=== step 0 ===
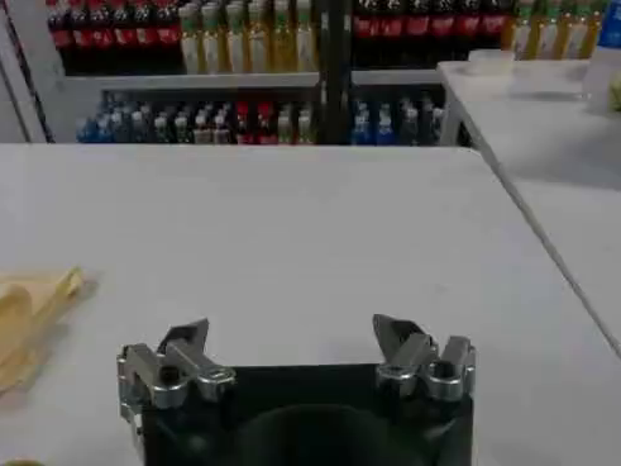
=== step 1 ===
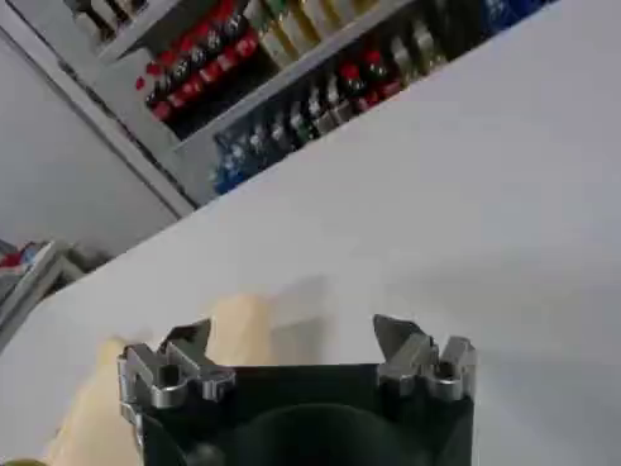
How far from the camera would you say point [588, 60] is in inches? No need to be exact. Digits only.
14
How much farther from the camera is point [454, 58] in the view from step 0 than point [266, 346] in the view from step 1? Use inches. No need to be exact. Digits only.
38
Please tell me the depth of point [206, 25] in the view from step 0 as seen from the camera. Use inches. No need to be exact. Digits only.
50
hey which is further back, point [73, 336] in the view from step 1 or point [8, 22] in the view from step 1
point [8, 22] in the view from step 1
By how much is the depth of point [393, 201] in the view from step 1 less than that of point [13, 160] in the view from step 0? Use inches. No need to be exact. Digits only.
10
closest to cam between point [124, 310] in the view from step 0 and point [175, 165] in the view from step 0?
point [124, 310] in the view from step 0
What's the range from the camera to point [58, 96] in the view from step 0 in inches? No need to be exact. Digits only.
59
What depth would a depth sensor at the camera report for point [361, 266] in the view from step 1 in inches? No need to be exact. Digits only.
13
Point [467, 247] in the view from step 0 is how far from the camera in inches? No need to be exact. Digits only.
17
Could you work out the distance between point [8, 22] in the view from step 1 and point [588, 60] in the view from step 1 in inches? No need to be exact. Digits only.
90
